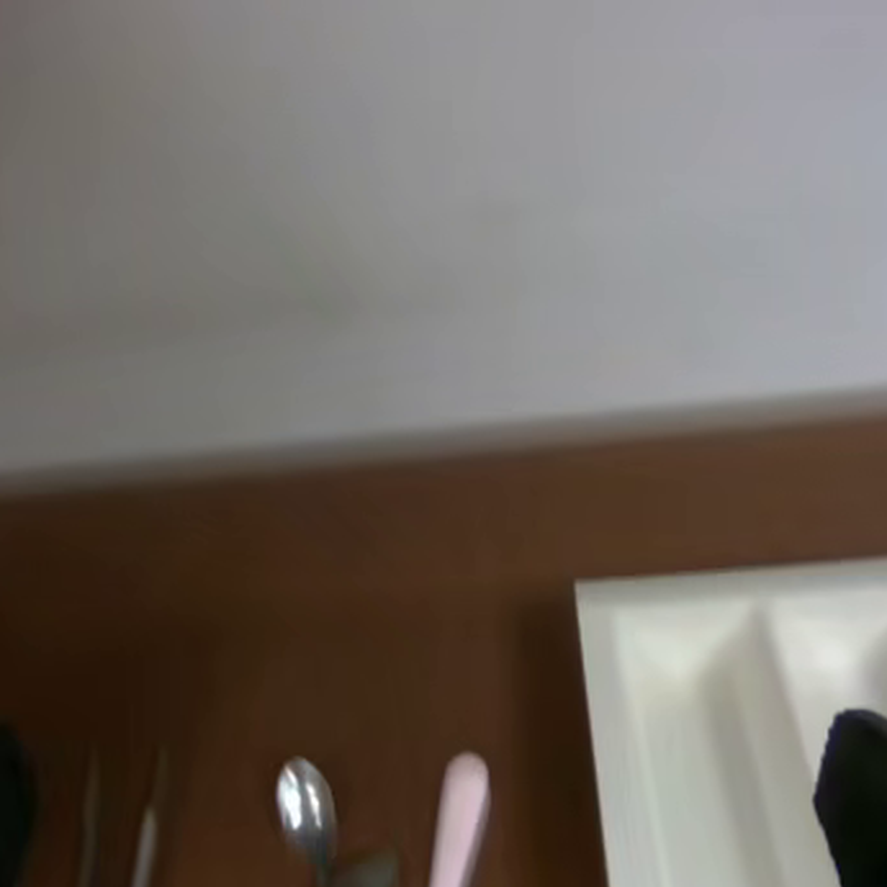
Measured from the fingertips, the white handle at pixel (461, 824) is 351 millimetres away.
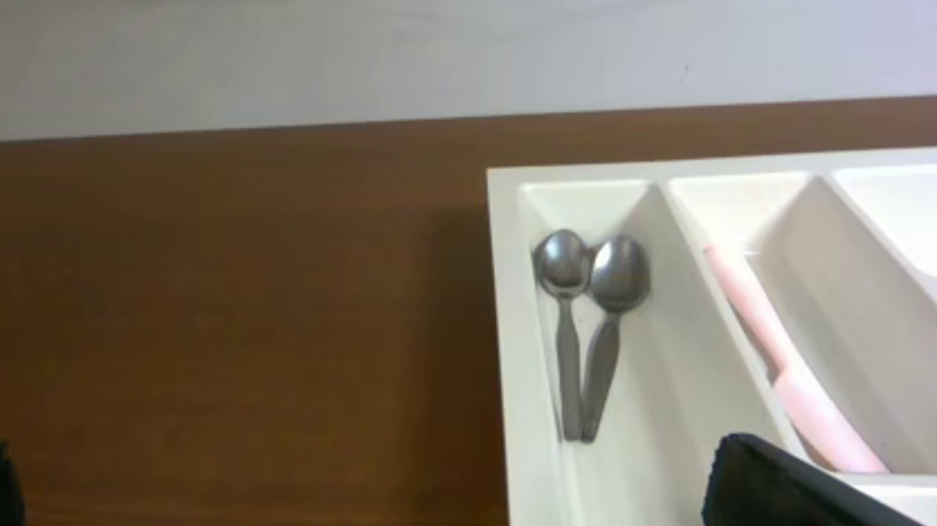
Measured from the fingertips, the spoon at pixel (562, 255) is 319 millimetres away.
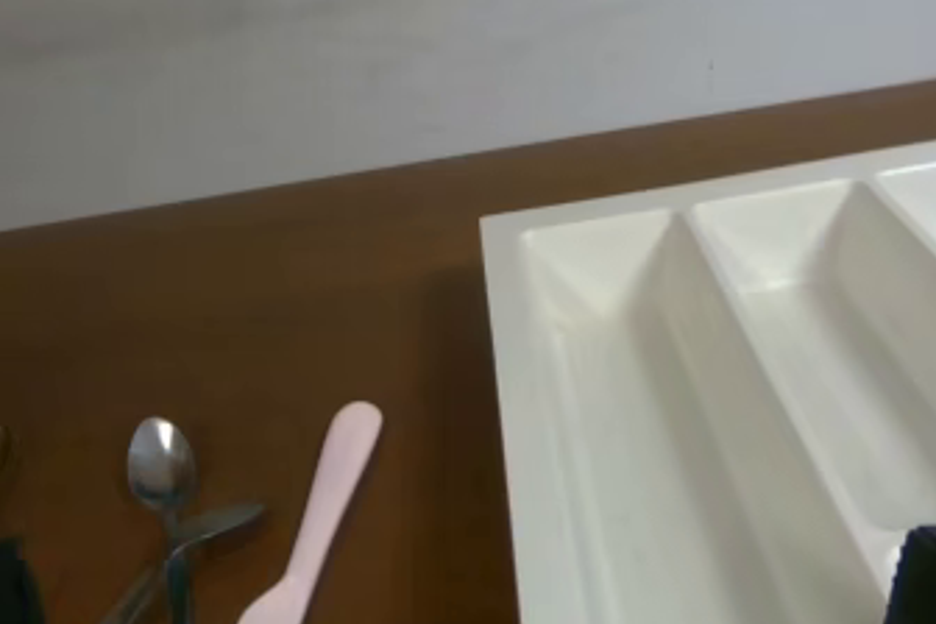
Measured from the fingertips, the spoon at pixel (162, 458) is 302 millimetres away.
